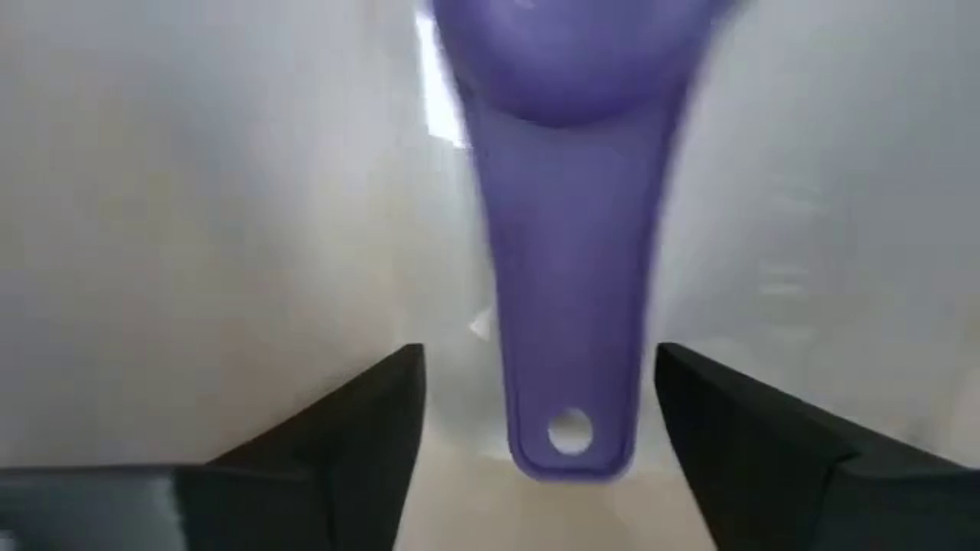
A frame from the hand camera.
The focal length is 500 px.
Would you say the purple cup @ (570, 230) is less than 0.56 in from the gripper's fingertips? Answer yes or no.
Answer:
No
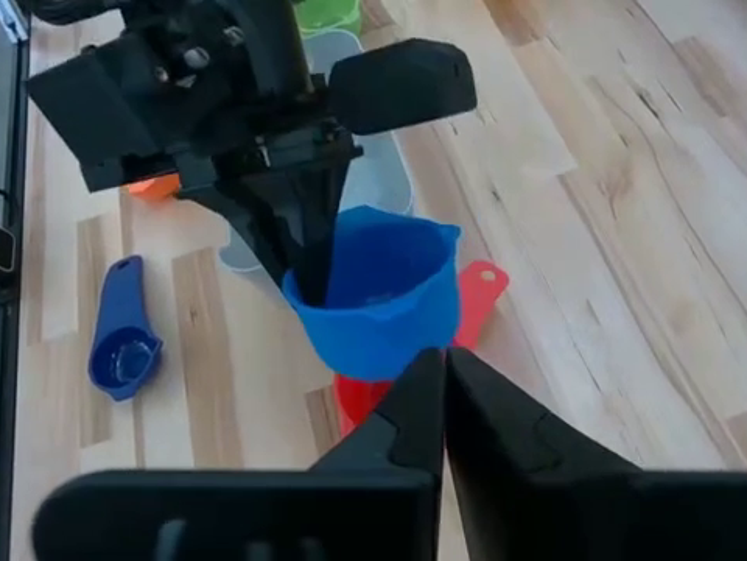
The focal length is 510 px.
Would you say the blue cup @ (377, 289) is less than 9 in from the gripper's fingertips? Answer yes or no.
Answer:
Yes
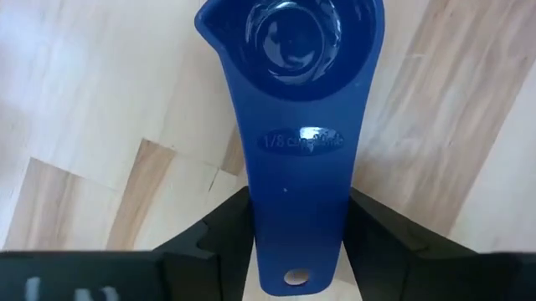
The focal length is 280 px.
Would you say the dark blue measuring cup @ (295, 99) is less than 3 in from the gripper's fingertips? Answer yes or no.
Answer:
Yes
